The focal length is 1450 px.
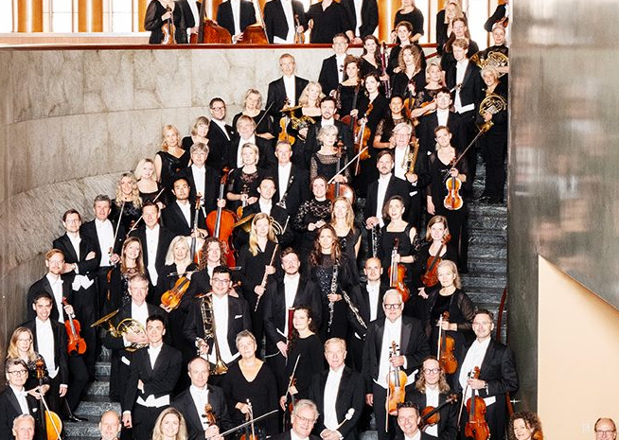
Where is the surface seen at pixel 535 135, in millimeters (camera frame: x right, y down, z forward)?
(1494, -559, 9534)

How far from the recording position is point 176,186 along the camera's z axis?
10884 millimetres

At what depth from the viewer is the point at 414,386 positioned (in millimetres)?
9113

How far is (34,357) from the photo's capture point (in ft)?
31.2

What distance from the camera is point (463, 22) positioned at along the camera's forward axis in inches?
508

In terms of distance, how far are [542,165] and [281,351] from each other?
210 centimetres

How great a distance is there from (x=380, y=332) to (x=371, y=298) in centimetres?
44

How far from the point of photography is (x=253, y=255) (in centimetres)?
1019

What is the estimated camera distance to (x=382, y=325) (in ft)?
30.9

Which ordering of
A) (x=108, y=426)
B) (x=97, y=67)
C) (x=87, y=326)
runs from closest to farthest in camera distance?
(x=108, y=426) < (x=87, y=326) < (x=97, y=67)

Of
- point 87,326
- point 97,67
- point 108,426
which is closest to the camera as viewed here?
point 108,426

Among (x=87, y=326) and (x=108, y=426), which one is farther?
(x=87, y=326)

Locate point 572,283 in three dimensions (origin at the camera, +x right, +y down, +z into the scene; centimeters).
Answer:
(166, 40, 905)

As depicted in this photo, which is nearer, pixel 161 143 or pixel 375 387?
pixel 375 387

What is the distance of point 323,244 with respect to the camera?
387 inches

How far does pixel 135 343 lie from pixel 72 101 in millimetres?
3651

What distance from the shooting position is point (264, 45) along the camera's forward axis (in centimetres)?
1390

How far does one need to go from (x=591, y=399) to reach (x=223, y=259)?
2724 mm

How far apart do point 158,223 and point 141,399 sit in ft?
5.49

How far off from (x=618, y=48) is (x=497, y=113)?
532cm

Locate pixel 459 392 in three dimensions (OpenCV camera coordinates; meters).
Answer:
(0.96, 1.11, 9.24)

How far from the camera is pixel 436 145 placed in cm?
1128

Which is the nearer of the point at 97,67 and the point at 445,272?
the point at 445,272
